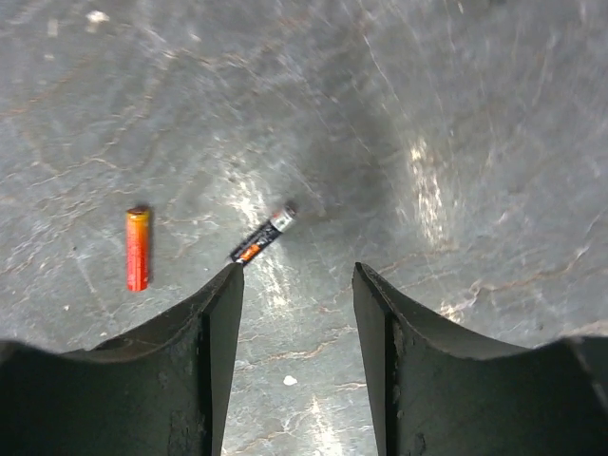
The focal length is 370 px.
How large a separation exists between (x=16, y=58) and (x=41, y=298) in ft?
0.425

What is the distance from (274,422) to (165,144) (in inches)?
6.52

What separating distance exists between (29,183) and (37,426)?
0.656ft

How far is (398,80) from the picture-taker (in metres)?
0.156

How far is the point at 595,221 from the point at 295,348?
153mm

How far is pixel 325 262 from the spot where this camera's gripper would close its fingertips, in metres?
0.037

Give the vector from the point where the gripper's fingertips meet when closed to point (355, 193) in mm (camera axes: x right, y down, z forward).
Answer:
(27, -34, 23)

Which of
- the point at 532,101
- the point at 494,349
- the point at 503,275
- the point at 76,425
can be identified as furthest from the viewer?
the point at 503,275

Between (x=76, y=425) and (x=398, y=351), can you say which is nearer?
(x=76, y=425)

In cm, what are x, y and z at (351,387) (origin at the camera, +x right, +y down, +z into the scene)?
(2.7, 8.6, 20.2)

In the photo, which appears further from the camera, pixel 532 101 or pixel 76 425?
pixel 532 101

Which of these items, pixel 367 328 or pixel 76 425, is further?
pixel 367 328

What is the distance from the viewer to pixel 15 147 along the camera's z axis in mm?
190

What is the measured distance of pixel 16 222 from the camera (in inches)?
7.98

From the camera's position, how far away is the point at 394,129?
6.37 inches

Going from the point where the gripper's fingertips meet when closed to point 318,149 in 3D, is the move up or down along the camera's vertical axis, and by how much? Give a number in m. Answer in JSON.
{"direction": "up", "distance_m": 0.054}

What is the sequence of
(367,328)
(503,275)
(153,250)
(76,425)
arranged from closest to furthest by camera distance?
(76,425), (367,328), (503,275), (153,250)

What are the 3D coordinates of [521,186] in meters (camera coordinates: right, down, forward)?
(0.095, -0.018, 0.161)

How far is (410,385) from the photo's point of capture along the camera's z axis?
7.5 cm

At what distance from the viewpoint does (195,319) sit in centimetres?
9.2

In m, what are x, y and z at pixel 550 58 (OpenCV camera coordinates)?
(0.099, -0.068, 0.146)

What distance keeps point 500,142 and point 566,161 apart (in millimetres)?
29

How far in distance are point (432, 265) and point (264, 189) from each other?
8.8 cm

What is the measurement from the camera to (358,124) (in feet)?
0.536

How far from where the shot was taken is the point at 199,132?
0.174m

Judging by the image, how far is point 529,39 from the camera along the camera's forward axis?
0.476 feet

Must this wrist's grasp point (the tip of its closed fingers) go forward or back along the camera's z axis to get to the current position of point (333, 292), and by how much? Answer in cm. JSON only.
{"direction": "forward", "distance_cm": 3.8}
